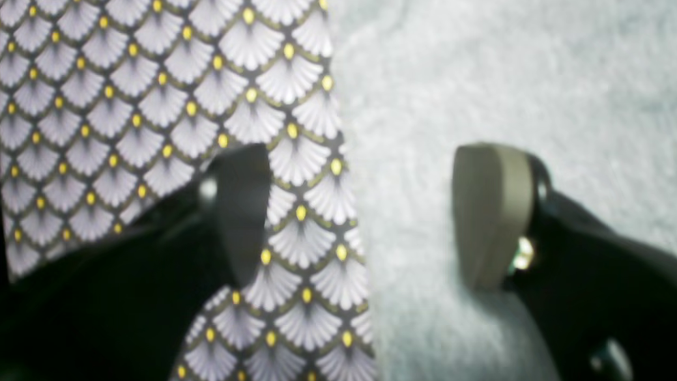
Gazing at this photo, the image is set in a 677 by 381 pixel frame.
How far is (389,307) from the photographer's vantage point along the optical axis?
157 millimetres

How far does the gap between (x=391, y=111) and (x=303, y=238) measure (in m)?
0.07

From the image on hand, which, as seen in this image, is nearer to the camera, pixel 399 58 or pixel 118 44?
pixel 399 58

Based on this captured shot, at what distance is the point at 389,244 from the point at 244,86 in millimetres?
105

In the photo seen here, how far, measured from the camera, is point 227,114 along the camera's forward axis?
0.597ft

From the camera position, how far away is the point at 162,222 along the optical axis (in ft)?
0.24

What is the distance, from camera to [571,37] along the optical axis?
12.8 cm

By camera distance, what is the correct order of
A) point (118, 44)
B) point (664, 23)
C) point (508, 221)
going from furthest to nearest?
point (118, 44)
point (664, 23)
point (508, 221)

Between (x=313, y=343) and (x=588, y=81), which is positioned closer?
(x=588, y=81)

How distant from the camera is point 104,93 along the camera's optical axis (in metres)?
0.21

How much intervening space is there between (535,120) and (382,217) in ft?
0.24

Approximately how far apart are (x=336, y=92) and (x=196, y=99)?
7.8 cm

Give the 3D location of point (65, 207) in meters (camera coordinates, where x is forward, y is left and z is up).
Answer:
(0.228, 0.167, -0.010)

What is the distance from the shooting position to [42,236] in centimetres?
23.5

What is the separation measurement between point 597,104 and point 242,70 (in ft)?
0.52

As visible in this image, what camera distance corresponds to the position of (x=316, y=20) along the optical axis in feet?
0.54

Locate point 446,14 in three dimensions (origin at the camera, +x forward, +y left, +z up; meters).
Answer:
(0.144, -0.045, 0.074)

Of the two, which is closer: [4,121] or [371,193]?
[371,193]

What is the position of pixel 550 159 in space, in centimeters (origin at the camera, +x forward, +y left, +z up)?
(13.0, -8.1, 1.2)

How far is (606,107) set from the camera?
12.4cm

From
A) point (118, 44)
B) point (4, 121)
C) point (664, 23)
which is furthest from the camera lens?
point (4, 121)

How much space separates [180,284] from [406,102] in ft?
0.37

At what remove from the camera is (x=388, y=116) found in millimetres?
153
